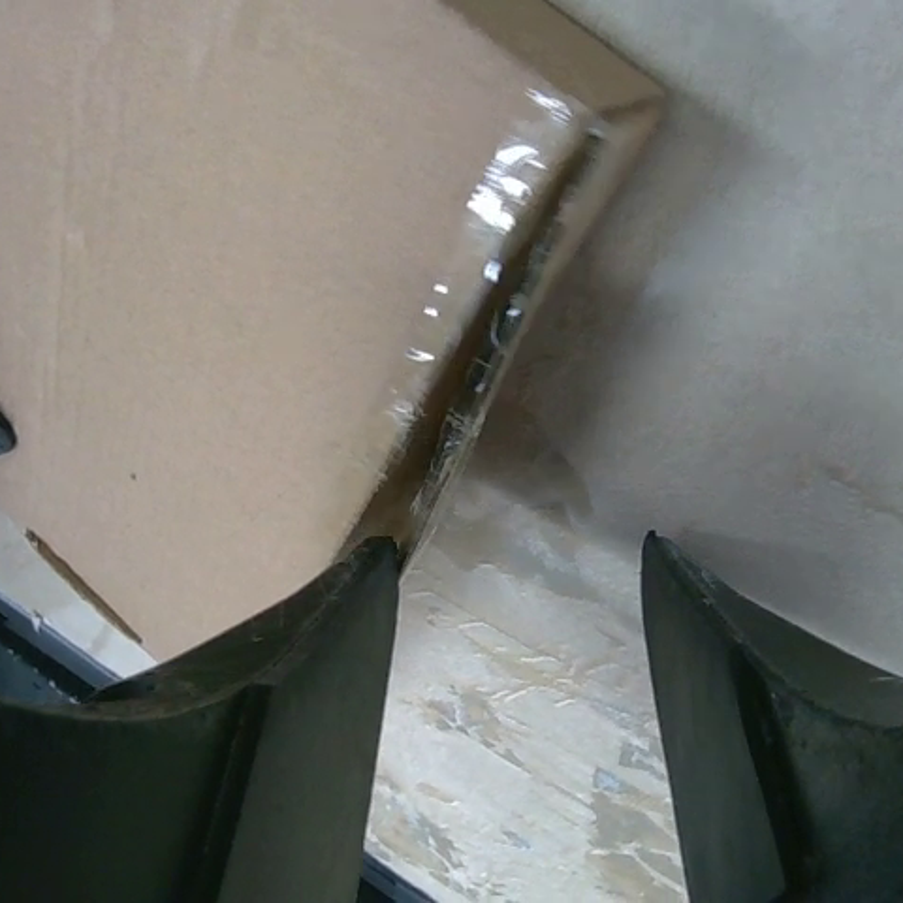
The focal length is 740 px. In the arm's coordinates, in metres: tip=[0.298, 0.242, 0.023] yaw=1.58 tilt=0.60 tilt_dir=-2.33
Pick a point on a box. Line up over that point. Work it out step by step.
Box: pixel (247, 243)
Spot straight below the gripper: (555, 514)
Gap right in the image ≈ -0.039 m
Gap up in the image ≈ 0.061 m
Image right, in the arm's axes = (cos(yaw), sin(yaw)) = (cos(1.58), sin(1.58)) = (-0.009, 1.000)
Image up, in the arm's axes = (-sin(yaw), cos(yaw)) = (-1.000, -0.009)
Move = gap right × image right + gap up × image up = -0.039 × (-0.009, 1.000) + 0.061 × (-1.000, -0.009) = (-0.061, -0.040) m
Target = tip + move = (0.298, 0.242) + (-0.061, -0.040) = (0.237, 0.202) m
Distance to move = √((-0.061)² + (-0.040)²) = 0.073 m
Lined up to begin with (within 0.02 m)? 0.073 ≥ 0.02, so no
